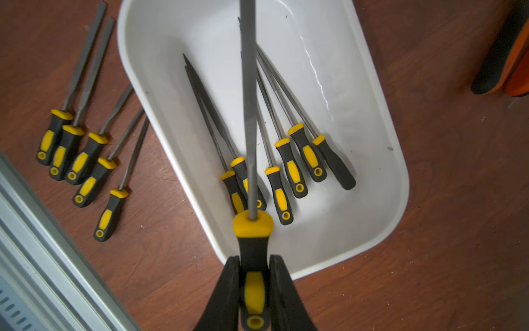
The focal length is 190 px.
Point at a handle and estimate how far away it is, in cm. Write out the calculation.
Position in the image: (81, 167)
Opposite edges: (71, 184), (100, 135)
Size in the image = sqrt((100 - 71)**2 + (184 - 135)**2) = 57 px
Real size ~ 6.2 cm
Distance from the camera = focal length * real size / size in the image = 190 * 6.2 / 57 = 20.7 cm
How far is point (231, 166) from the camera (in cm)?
20.3
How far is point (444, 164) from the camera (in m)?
0.208
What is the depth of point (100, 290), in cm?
24.3
